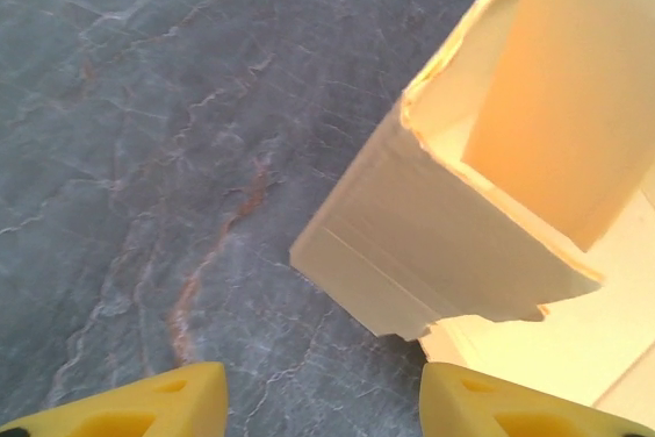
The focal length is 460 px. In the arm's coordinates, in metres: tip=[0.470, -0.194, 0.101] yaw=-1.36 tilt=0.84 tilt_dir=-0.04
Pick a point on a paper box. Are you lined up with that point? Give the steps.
Paper box: pixel (506, 227)
Spot straight below the gripper: (267, 382)
Error right in the picture ≈ 0.020 m
Error up in the picture ≈ 0.021 m
Picture right, in the arm's axes = (cos(yaw), sin(yaw)) = (cos(-1.36), sin(-1.36)) = (0.209, -0.978)
Picture up, in the arm's axes = (-sin(yaw), cos(yaw)) = (0.978, 0.209)
Move = error right × picture right + error up × picture up = 0.020 × (0.209, -0.978) + 0.021 × (0.978, 0.209) = (0.025, -0.015) m
Target = tip + move = (0.470, -0.194) + (0.025, -0.015) = (0.495, -0.209) m
Length of the move = √(0.025² + (-0.015)²) = 0.029 m
Lined up (within 0.02 m)? 0.029 ≥ 0.02, so no
